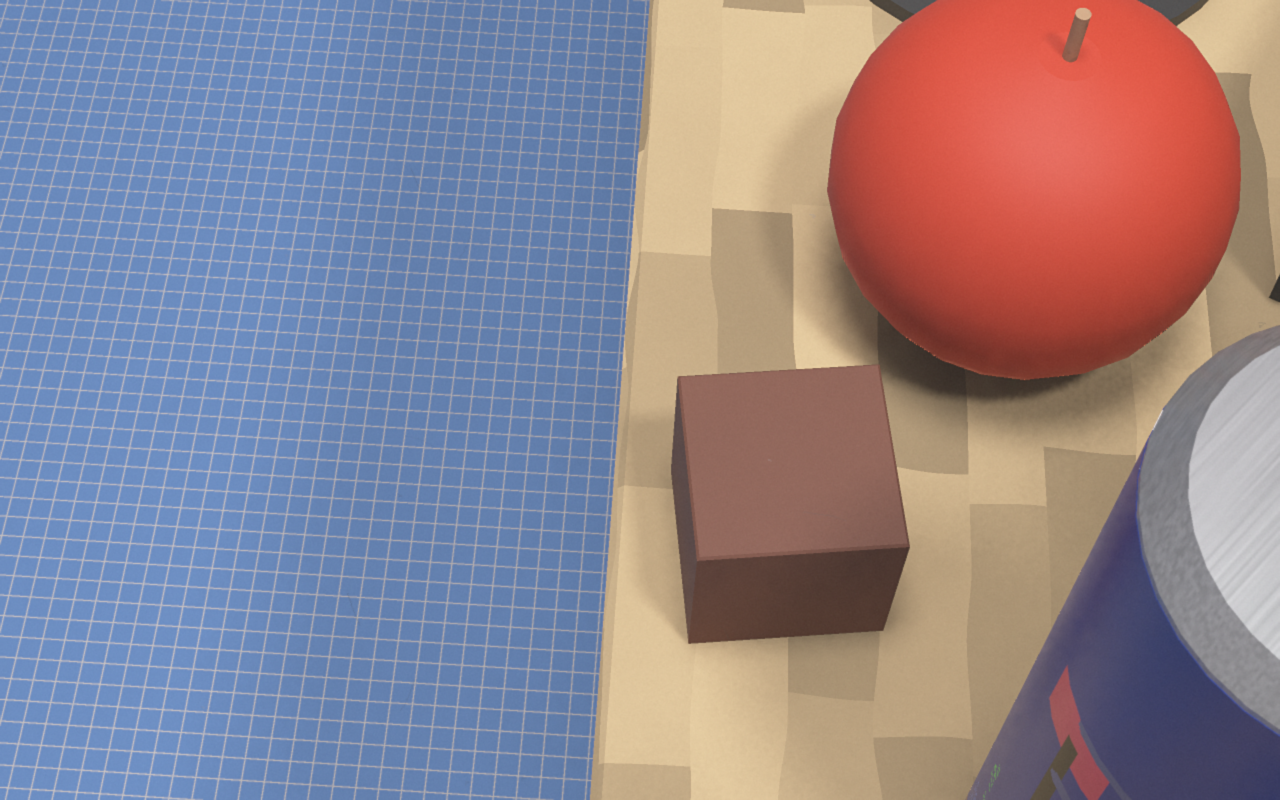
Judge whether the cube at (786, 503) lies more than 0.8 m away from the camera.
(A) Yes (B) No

(B)

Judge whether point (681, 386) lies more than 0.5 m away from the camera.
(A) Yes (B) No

(B)

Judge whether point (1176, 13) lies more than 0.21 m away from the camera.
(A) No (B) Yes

(B)

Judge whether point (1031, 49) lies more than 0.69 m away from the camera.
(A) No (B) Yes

(A)

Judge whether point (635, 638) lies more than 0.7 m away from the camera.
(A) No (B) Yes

(A)

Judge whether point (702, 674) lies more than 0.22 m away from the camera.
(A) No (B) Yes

(B)

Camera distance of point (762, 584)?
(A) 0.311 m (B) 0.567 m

(A)

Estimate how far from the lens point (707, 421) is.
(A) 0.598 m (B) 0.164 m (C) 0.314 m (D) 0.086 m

(C)

